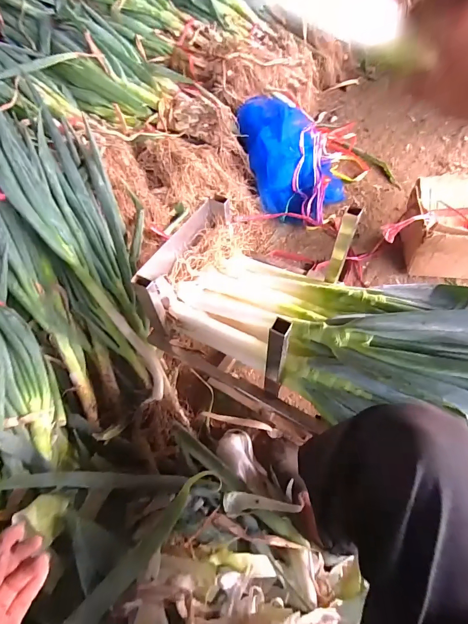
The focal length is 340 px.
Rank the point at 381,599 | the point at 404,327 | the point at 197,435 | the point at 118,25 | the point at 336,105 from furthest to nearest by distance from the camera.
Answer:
the point at 336,105 → the point at 118,25 → the point at 197,435 → the point at 404,327 → the point at 381,599

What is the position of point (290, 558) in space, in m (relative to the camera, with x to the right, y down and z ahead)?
(0.102, 0.442, 0.617)

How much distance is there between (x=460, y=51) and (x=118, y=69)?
1.082 m

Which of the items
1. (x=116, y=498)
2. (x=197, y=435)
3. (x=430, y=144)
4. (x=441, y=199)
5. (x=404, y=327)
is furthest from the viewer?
(x=430, y=144)

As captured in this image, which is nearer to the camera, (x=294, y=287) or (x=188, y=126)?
(x=294, y=287)

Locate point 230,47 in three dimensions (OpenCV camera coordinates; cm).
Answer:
(-1.1, -88.0, 114.4)

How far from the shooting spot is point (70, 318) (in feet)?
2.697

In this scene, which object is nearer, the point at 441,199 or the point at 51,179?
the point at 51,179

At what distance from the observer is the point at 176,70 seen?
45.84 inches

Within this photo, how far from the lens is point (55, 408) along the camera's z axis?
686 mm

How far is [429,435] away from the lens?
33.2 centimetres

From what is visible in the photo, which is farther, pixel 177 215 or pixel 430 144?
pixel 430 144

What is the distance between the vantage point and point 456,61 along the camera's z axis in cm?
24.3

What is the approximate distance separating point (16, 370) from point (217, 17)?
1.300m

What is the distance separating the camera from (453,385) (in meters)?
0.489

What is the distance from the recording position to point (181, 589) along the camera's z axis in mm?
522

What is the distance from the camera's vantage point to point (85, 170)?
0.875 m

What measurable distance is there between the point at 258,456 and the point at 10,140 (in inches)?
35.85

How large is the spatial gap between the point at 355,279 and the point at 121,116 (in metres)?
0.842

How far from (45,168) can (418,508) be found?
0.959 m

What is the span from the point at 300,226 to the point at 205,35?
712mm

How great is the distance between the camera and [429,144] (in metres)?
1.298

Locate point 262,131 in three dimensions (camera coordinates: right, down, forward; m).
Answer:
(0.094, -0.593, 1.128)
